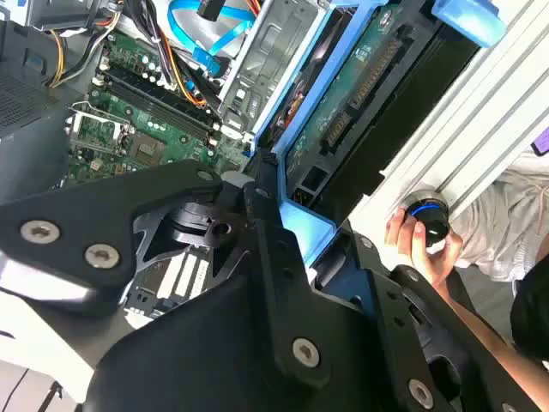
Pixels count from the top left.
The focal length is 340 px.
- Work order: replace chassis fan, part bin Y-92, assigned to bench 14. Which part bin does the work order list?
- The work order lists part bin Y-92.
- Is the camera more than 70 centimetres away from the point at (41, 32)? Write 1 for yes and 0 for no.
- 0
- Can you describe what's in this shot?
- A black robot gripper is in front of an opened computer with a green motherboard, cables and a blue-framed section, while a person's hand holds a round black knob at the right.
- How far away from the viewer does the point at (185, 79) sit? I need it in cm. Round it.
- 37 centimetres
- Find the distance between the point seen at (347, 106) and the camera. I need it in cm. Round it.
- 12 centimetres
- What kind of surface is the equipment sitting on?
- It appears to be on a white surface, with grooves visible on the right.
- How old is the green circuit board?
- Can't tell from the photo.
